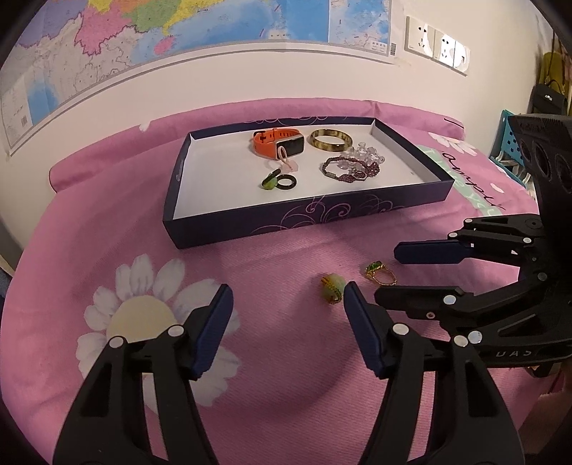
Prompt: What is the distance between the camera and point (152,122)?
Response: Approximately 29.3 centimetres.

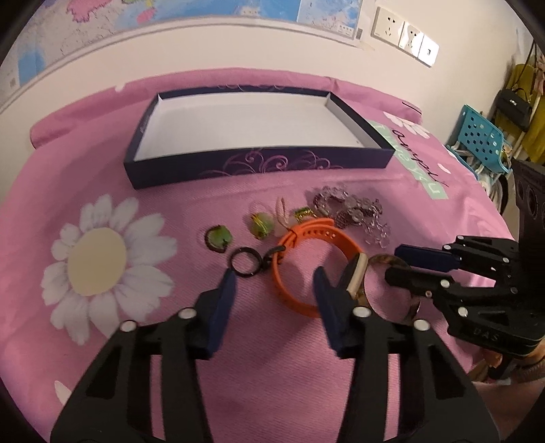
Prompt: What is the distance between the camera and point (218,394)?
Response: Approximately 8.4 centimetres.

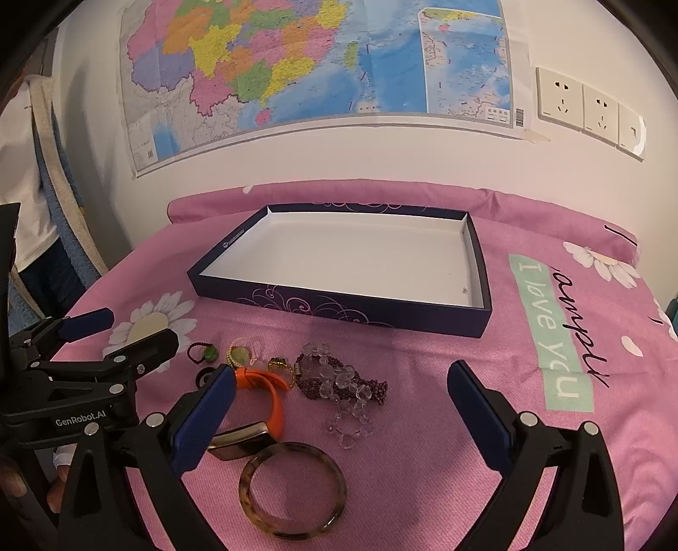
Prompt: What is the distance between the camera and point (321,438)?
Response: Approximately 14.3 centimetres.

